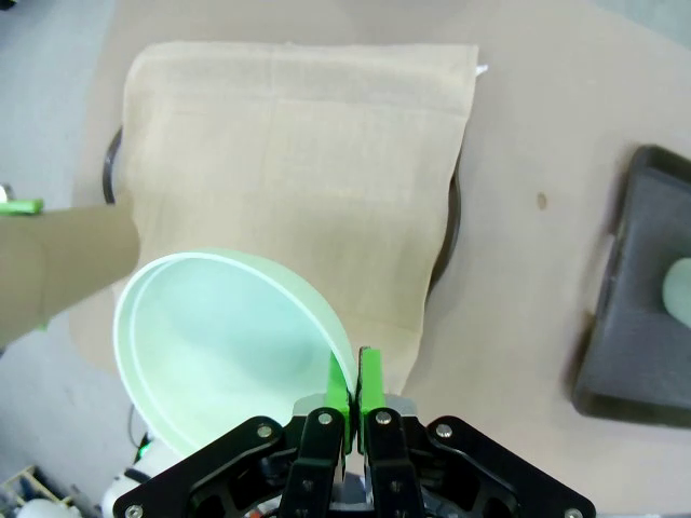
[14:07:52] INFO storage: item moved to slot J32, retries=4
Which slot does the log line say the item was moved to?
Slot J32
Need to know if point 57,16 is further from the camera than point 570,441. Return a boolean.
true
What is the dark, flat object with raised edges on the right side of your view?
It's a dark grey tray.
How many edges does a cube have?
12 edges
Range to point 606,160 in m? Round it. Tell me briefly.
The picture puts point 606,160 at a depth of 0.33 m.
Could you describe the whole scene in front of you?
My gripper, with black arms and bright green fingertips, is holding the rim of a pale mint bowl. Behind the bowl, a cream cloth lies over something dark on a light brown surface, and a dark tray with a pale green item in it sits to the right. A tan cylindrical shape comes in from the left.
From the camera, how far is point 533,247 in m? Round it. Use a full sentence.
The estimated depth of point 533,247 from the camera is 0.36 m.
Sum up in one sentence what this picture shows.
A robot gripper with green fingertips holds a pale mint bowl above a light brown work surface with a cream cloth and a dark tray on it.
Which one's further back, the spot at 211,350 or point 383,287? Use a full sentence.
Of the spot at 211,350 and point 383,287, the one with the larger depth is point 383,287.
